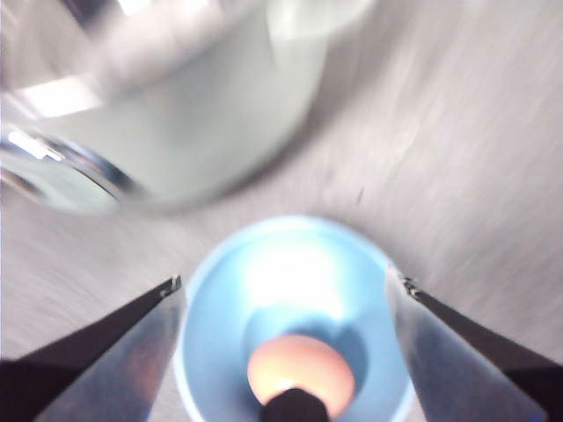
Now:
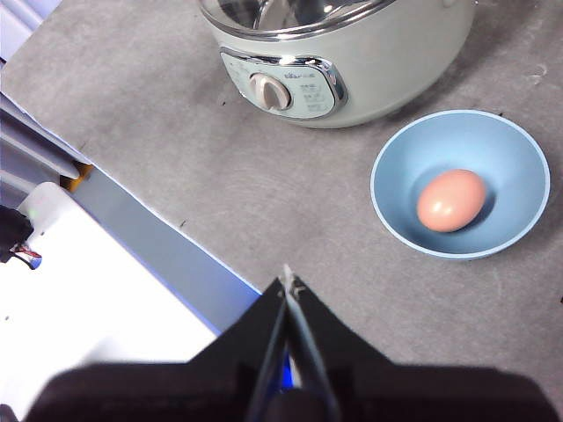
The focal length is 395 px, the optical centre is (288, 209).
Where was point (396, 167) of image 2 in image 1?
[220, 293]
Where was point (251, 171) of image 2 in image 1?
[11, 266]
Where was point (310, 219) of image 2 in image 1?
hidden
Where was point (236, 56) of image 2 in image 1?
out of view
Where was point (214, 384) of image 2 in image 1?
on the gripper
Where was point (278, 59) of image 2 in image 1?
out of view
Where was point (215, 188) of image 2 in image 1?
out of view
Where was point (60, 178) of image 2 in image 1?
out of view
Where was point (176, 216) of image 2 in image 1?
out of view
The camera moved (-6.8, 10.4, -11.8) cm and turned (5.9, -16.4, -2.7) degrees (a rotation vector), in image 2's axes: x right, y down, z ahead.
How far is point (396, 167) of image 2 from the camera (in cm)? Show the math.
Match in image 1: (220, 293)
Lens distortion: small
With the camera's turn undone = (220, 293) rotated by (-5.9, 16.4, 2.7) degrees = (329, 335)
Shift in y = 335 - 167 = 168 px
Pixels from centre = 335 - 209 = 126 px
Depth = (focal length * move down - pixels from centre * move ahead) / shift = (395 * 10.4 - 126 * (-11.8)) / 168 = (4108 - (-1486.8)) / 168 = 5594.8 / 168 = 33.3 cm
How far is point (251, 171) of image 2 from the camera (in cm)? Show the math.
Match in image 1: (11, 266)
Lens distortion: small
With the camera's turn undone = (11, 266) rotated by (-5.9, 16.4, 2.7) degrees = (149, 288)
Shift in y = 288 - 171 = 117 px
Pixels from centre = 288 - 209 = 79 px
Depth = (focal length * move down - pixels from centre * move ahead) / shift = (395 * 10.4 - 79 * (-11.8)) / 117 = (4108 - (-932.2)) / 117 = 5040.2 / 117 = 43.1 cm
